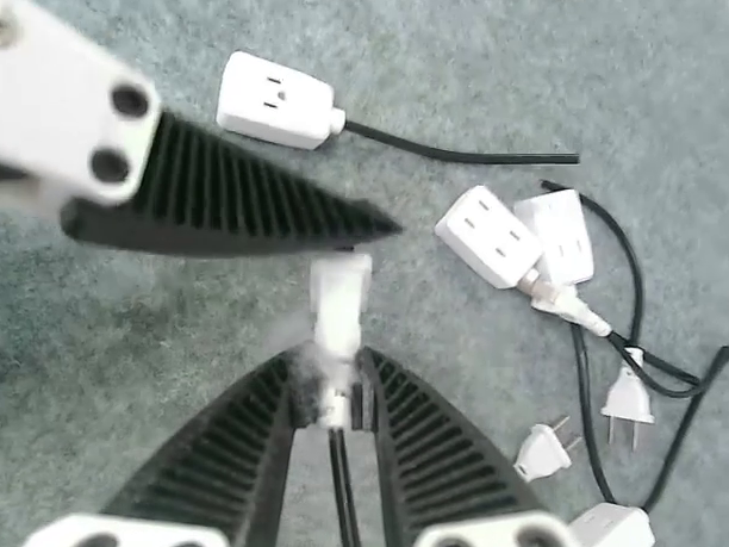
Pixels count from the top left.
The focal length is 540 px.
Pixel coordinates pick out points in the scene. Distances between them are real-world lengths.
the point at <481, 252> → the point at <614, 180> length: 11.3 centimeters.
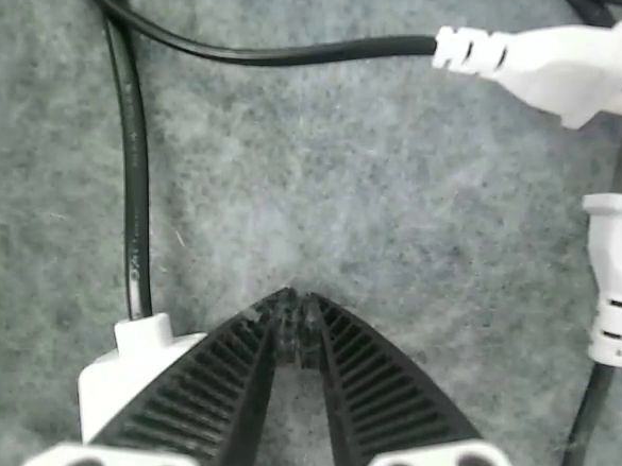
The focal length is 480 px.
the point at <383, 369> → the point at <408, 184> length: 4.6 centimeters.
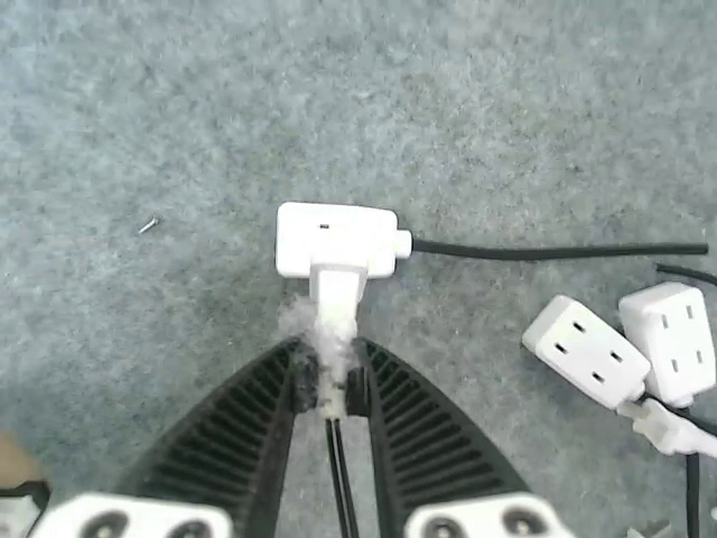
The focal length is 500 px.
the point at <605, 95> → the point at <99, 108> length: 21.9 centimeters.
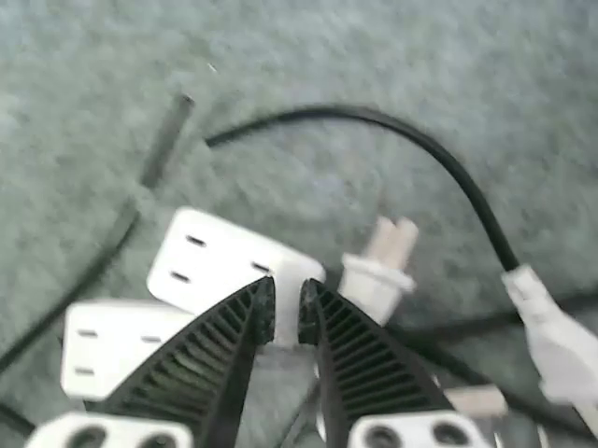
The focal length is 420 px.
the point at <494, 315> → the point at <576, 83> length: 8.0 centimeters.
